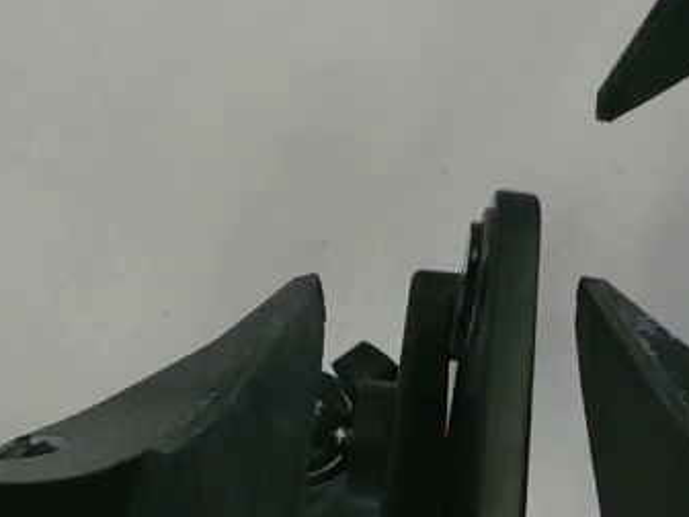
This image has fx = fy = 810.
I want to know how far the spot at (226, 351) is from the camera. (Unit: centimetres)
11.0 cm

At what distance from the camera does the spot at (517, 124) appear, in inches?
17.7 in

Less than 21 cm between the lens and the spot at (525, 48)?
no

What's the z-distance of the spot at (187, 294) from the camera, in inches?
15.3 in

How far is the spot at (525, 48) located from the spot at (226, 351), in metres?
0.412 m

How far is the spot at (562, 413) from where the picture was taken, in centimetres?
37.1 cm

